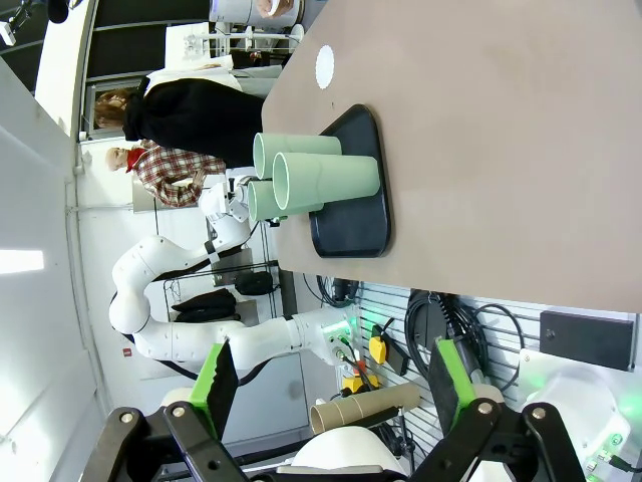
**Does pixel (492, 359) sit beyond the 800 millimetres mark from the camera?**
no

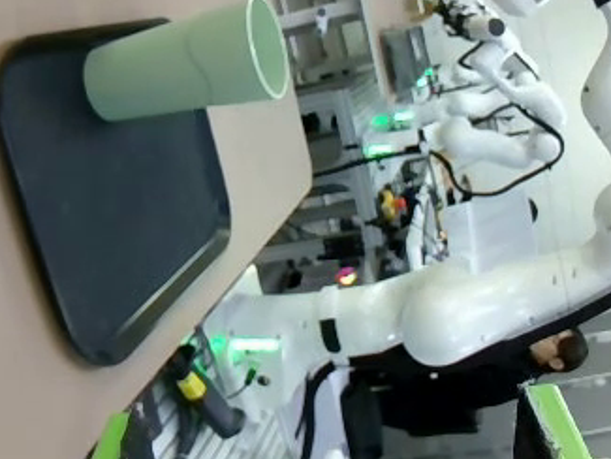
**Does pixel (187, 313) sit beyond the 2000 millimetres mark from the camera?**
no

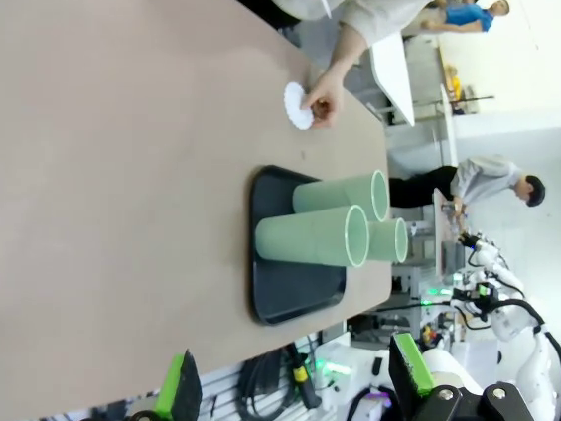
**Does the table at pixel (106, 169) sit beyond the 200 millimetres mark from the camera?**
yes

